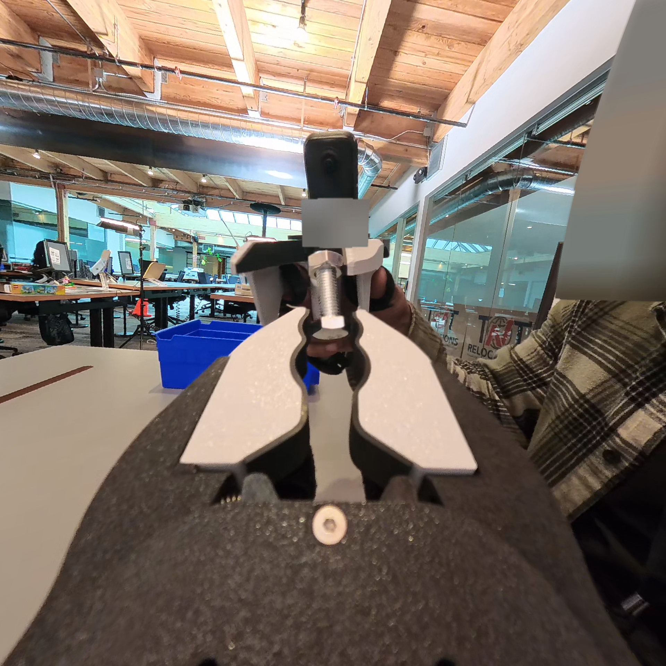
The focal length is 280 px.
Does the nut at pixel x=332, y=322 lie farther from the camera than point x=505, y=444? yes
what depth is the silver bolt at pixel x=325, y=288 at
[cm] 12.6 centimetres
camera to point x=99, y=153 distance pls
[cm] 382.3 centimetres
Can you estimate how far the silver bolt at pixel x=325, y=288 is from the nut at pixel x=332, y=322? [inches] 0.6 inches
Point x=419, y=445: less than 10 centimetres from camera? yes
